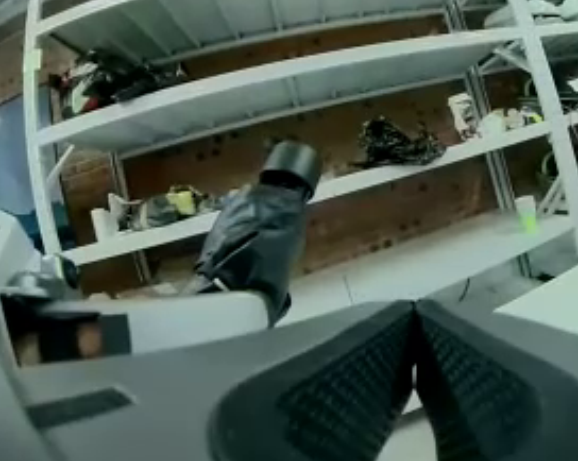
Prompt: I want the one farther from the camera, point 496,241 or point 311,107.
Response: point 311,107

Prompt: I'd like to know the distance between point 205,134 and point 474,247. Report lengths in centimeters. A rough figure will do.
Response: 140 centimetres

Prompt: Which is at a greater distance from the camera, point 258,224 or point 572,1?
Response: point 572,1

